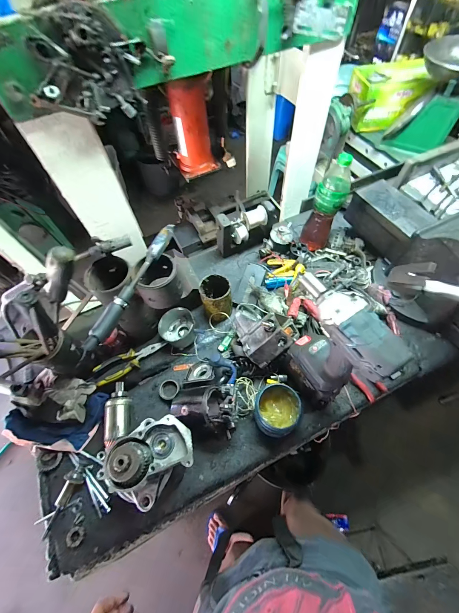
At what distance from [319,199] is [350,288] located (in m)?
0.24

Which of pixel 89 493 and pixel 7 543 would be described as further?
pixel 7 543

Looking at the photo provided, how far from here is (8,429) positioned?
21.10 inches

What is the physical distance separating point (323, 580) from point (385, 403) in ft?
4.09

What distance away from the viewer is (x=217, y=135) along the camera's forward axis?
87.9 centimetres

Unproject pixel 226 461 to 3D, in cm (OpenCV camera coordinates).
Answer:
(-0.6, 32.8, 55.5)

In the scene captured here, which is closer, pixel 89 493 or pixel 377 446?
pixel 89 493

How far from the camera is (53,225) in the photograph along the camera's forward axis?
186.3 cm

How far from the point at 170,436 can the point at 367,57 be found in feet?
7.58

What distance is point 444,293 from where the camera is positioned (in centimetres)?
38.3

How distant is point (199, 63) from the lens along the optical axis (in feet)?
1.80

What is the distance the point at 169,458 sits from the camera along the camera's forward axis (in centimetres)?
41.0

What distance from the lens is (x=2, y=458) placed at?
4.457 feet

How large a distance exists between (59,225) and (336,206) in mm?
1973

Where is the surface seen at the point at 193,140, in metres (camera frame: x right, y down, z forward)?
(-0.108, -0.497, 0.788)

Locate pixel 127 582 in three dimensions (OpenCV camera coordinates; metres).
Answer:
(-0.397, 1.066, 1.018)

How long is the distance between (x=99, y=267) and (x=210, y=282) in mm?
254

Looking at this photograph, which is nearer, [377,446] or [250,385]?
[250,385]

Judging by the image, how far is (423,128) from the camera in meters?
1.04

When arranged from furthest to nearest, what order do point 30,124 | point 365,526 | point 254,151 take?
point 365,526
point 254,151
point 30,124

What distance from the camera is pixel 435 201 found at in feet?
2.87

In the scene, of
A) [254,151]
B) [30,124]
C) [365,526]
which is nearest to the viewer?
[30,124]

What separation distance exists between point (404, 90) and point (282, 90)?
59.0 cm
